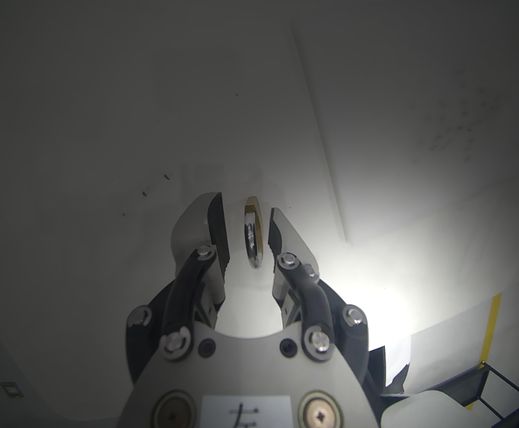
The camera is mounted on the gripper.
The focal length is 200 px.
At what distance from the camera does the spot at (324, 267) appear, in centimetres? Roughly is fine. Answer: 20 cm
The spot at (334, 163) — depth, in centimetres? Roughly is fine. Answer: 17 cm
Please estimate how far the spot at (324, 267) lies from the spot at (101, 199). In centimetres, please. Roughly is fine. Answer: 22 cm
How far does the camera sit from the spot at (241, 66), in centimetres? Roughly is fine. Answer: 15 cm
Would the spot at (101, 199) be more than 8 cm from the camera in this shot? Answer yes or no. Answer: Yes
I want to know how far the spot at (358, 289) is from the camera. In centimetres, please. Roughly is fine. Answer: 21 cm
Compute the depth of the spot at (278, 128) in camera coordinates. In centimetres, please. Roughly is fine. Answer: 16 cm
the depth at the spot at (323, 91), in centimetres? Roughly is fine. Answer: 16 cm
